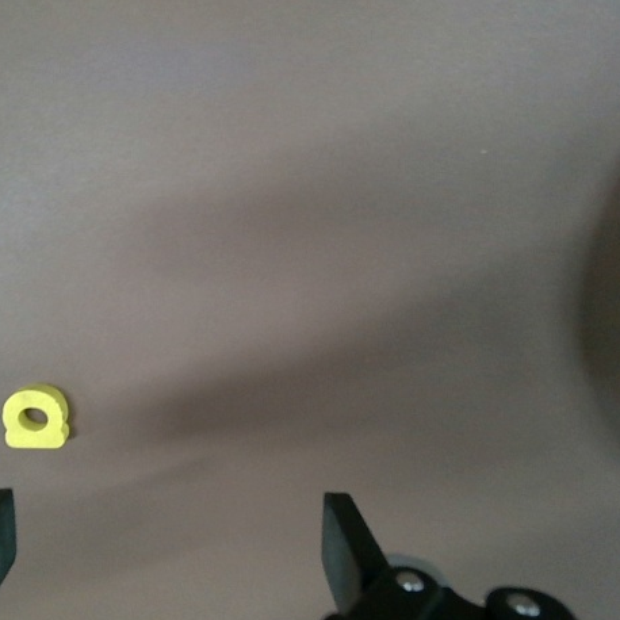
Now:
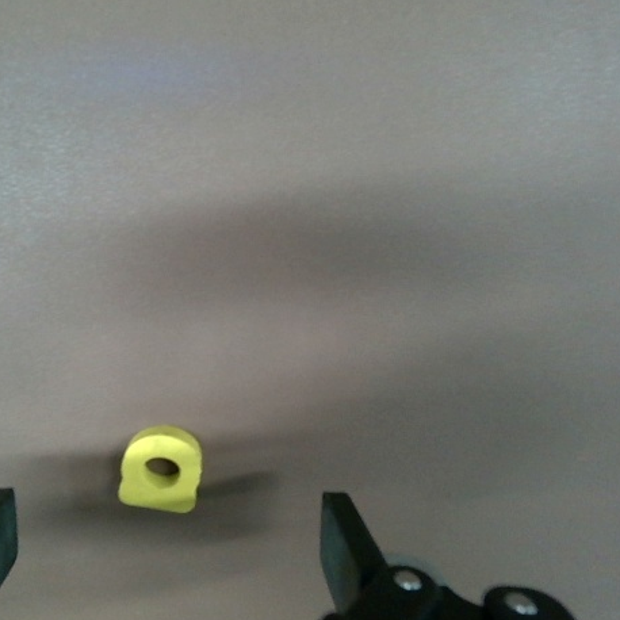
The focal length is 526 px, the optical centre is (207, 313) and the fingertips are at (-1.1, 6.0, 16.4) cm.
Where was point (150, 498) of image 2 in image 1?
[29, 440]
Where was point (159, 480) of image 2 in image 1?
[33, 425]
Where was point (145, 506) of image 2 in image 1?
[25, 447]
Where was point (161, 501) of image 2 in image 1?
[38, 441]
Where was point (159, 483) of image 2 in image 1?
[33, 428]
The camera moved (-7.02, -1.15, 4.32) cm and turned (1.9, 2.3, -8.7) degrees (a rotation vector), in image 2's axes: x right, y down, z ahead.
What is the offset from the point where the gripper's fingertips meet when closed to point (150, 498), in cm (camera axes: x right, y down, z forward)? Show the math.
Match in image 1: (29, 440)
Lens distortion: small
Corrected for the turn = (29, 440) rotated by (-1.9, -2.3, 8.7) degrees = (-15, 430)
Disparity in x = -15 - 150 = -165 px
Pixels from centre = -15 - 207 = -222 px
Depth = (focal length · move right - pixels from centre · move ahead) / disparity = (526 · (-7.02) - (-222) · 4.32) / (-165) = (-3692.52 - (-959.04)) / (-165) = -2733.48 / (-165) = 16.6 cm
Right of the camera = (x - centre x) · depth / focal length = (150 - 207) · 16.6 / 526 = -1.8 cm
Down from the camera = (y - centre y) · depth / focal length = (498 - 313) · 16.6 / 526 = 5.8 cm
From the fingertips = (right, down, depth) - fingertips = (-1.8, 5.8, 16.6) - (-1.1, 6.0, 16.4) = (-0.7, -0.2, 0.2) cm
Between the fingers? yes
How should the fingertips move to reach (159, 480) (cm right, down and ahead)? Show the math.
Match in image 1: (33, 425)
Lens distortion: small
Corrected for the turn = (33, 425) rotated by (-1.9, -2.3, 8.7) degrees = (-9, 415)
Disparity in x = -9 - 159 = -168 px
Pixels from centre = -9 - 207 = -216 px
Depth = (focal length · move right - pixels from centre · move ahead) / disparity = (526 · (-7.02) - (-216) · 4.32) / (-168) = (-3692.52 - (-933.12)) / (-168) = -2759.4 / (-168) = 16.4 cm
Right of the camera = (x - centre x) · depth / focal length = (159 - 207) · 16.4 / 526 = -1.5 cm
Down from the camera = (y - centre y) · depth / focal length = (480 - 313) · 16.4 / 526 = 5.2 cm
From the fingertips = (right, down, depth) - fingertips = (-1.5, 5.2, 16.4) - (-1.1, 6.0, 16.4) = (-0.4, -0.8, 0.0) cm
Between the fingers? yes
